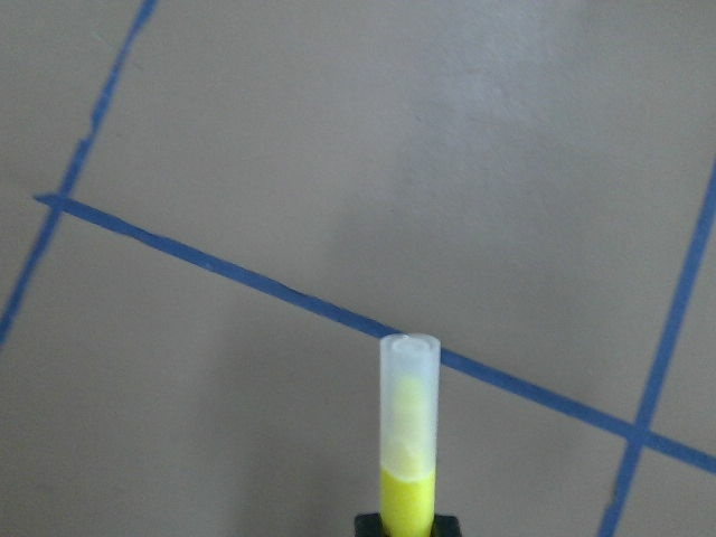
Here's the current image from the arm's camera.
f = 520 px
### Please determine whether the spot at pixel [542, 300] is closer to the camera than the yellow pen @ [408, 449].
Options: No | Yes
No

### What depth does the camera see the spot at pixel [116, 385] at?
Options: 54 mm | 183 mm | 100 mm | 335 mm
335 mm

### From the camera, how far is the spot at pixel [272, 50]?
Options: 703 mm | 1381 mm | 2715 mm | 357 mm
357 mm

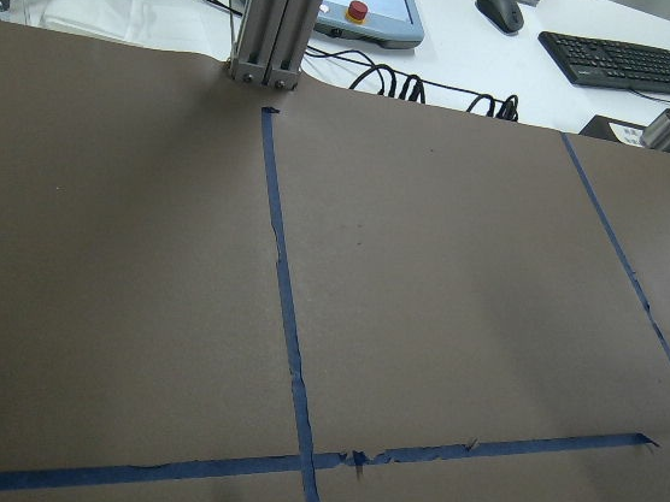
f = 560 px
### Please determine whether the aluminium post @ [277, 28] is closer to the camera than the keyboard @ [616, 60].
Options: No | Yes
Yes

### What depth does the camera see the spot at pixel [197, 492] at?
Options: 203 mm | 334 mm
334 mm

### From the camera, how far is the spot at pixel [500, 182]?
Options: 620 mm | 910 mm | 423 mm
620 mm

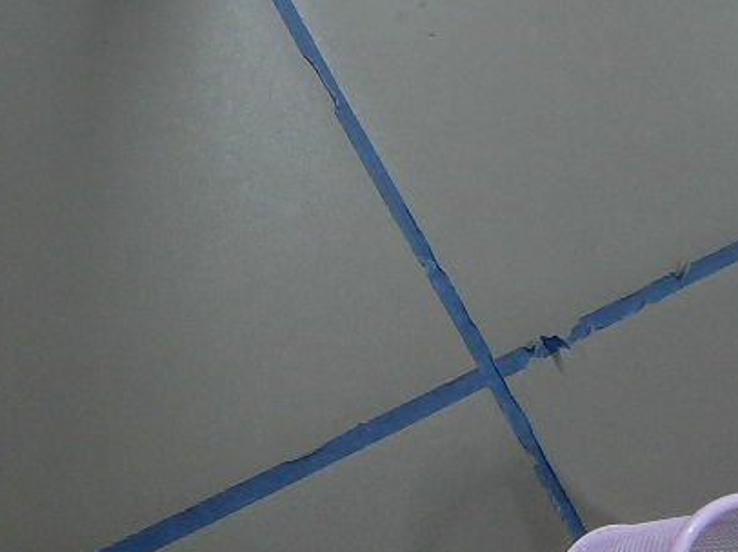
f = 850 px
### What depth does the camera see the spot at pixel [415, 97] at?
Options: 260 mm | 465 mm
465 mm

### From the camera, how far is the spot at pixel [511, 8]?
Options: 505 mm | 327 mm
505 mm

